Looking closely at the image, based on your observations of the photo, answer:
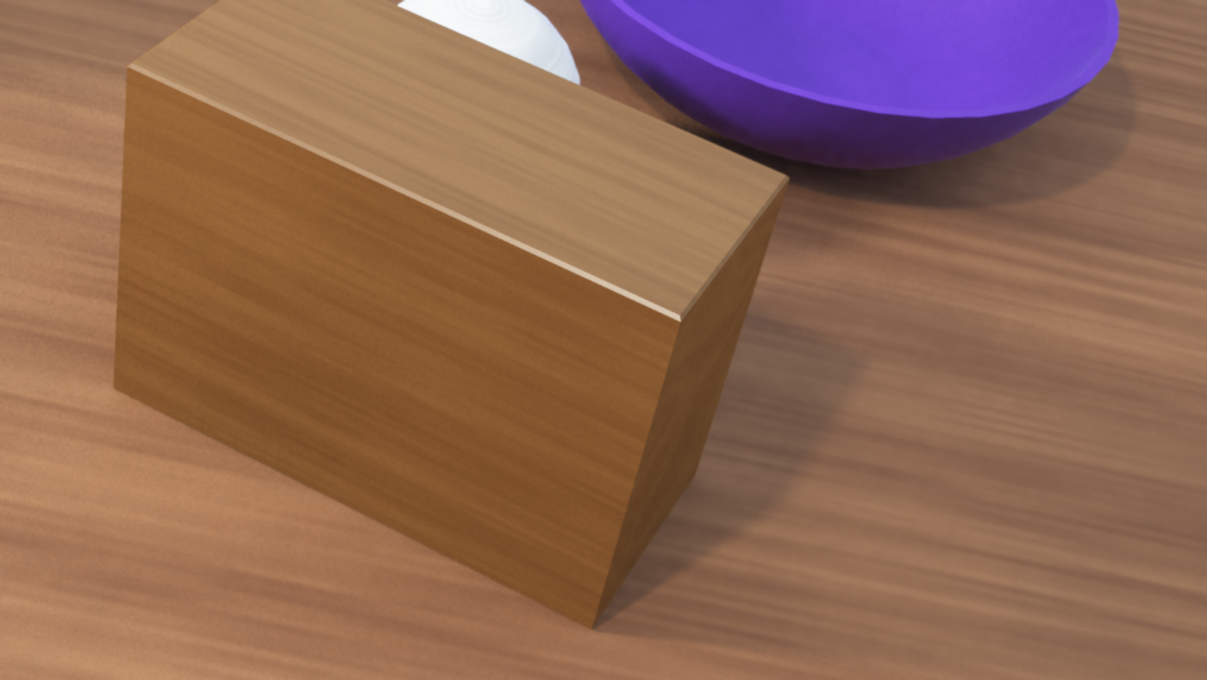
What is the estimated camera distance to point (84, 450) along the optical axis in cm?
41.0

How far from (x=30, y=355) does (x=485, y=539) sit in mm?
111

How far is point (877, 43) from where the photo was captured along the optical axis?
0.588 metres

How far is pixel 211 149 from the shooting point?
373 mm

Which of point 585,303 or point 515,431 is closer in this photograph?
point 585,303

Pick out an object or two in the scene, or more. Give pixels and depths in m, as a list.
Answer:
- block [433,282]: 0.366 m

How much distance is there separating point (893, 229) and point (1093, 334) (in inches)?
2.33

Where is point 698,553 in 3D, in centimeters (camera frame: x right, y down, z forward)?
(2.0, 4.6, 42.2)

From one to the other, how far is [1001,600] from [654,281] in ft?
0.422

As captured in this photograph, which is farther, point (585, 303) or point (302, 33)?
point (302, 33)

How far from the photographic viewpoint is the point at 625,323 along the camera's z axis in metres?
0.351

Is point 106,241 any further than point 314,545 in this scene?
Yes

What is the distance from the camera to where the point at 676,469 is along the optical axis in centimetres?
41.1

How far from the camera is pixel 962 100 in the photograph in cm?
56.6

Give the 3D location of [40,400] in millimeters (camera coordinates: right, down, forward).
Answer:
(-120, 13, 418)

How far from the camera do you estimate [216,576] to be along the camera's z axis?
392 millimetres

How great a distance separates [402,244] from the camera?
1.196 feet

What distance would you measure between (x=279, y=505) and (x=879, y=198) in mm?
204
